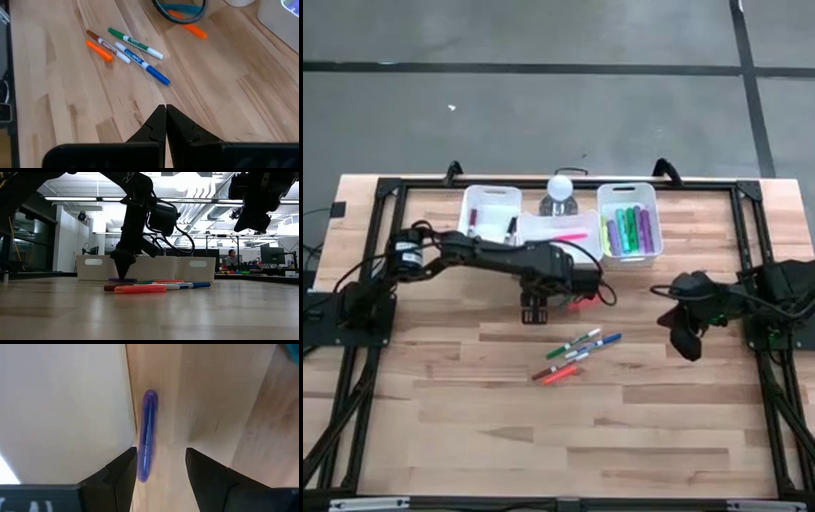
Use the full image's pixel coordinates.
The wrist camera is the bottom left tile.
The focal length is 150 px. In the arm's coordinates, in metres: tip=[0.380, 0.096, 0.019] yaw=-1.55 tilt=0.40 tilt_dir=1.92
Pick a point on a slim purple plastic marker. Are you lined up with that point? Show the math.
Slim purple plastic marker: at (146, 435)
Where the gripper would land: (170, 445)
Offset right in the image ≈ -0.019 m
Offset up in the image ≈ 0.007 m
Image right, in the arm's axes = (cos(yaw), sin(yaw)) = (cos(-1.55), sin(-1.55)) = (0.021, -1.000)
Image up, in the arm's axes = (-sin(yaw), cos(yaw)) = (1.000, 0.021)
Move = offset right * image right + offset up * image up = -0.019 * (0.021, -1.000) + 0.007 * (1.000, 0.021) = (0.007, 0.019) m
New position = tip + move = (0.380, 0.096) + (0.007, 0.019) = (0.387, 0.115) m
Length of the move = sqrt(0.007^2 + 0.019^2) = 0.02025 m
Lined up (within 0.02 m)? 0.02025 >= 0.02, so no
